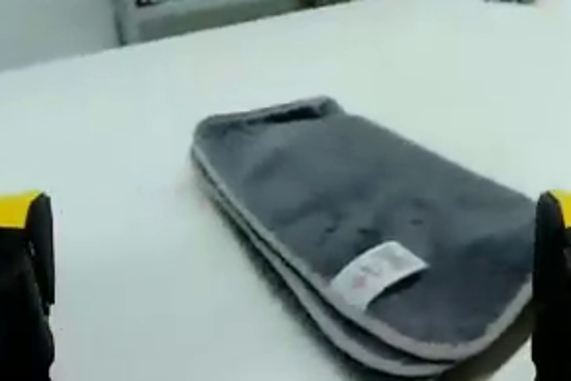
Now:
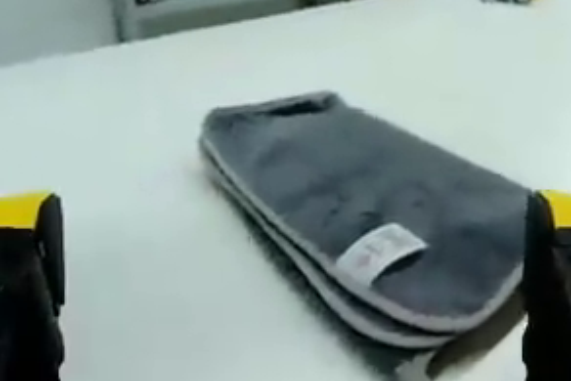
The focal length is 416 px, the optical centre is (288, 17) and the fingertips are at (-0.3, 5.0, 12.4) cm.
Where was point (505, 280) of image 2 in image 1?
[509, 304]
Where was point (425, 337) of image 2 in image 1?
[423, 364]
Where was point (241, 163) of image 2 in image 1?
[234, 175]
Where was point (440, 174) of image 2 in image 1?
[442, 188]
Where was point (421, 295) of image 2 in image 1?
[420, 320]
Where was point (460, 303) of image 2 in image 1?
[461, 329]
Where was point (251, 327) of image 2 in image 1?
[240, 350]
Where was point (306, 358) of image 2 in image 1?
out of view
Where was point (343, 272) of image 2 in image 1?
[337, 294]
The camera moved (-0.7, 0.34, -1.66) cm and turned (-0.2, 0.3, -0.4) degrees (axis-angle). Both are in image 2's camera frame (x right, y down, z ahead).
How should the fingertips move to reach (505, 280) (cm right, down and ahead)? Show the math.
In image 1: (509, 304)
Lens distortion: too large to triangulate
Depth ≈ 17.3 cm
Right of the camera ≈ 12.1 cm
Down from the camera ≈ 14.6 cm
From the fingertips = (right, down, depth) − fingertips = (12.1, 14.6, 17.3) − (-0.3, 5.0, 12.4) = (12.4, 9.6, 4.9) cm
If I closed now, would that point be between the fingertips? no
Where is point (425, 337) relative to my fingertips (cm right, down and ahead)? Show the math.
In image 1: (423, 364)
Lens distortion: too large to triangulate
Depth ≈ 15.0 cm
Right of the camera ≈ 6.7 cm
Down from the camera ≈ 15.6 cm
From the fingertips = (right, down, depth) − fingertips = (6.7, 15.6, 15.0) − (-0.3, 5.0, 12.4) = (7.0, 10.6, 2.6) cm
If I closed now, would that point be between the fingertips? no
